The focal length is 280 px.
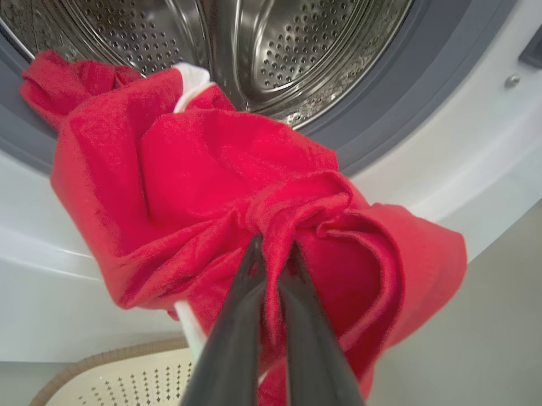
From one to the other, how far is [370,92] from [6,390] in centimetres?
50.3

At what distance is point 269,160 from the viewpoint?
0.480ft

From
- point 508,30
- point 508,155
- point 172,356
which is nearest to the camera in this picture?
point 508,30

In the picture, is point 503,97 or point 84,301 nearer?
point 503,97

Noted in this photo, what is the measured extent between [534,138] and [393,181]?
0.091 m

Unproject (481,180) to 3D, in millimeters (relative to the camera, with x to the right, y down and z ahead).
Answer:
(151, -16, 196)

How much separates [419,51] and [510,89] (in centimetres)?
6.4

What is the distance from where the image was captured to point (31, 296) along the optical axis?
0.234 m

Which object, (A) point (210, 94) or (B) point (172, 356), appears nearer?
(A) point (210, 94)

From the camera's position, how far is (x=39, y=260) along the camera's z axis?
0.209 m

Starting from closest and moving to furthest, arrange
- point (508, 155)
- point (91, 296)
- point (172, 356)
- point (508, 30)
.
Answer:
point (508, 30)
point (508, 155)
point (91, 296)
point (172, 356)

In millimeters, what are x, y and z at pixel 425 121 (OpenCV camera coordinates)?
(99, -52, 175)

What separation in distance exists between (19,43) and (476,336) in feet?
2.572

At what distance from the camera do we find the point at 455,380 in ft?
1.521

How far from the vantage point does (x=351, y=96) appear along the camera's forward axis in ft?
0.648

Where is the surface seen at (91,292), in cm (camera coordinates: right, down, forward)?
(-15.5, 7.8, 23.7)

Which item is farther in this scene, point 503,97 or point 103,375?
point 103,375

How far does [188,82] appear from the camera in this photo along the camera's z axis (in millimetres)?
154

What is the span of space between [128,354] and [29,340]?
0.121 metres

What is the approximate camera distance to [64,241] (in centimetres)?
21.3

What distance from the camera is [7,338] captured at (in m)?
0.285

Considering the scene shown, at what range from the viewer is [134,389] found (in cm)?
31.3

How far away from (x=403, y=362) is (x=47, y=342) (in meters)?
0.513
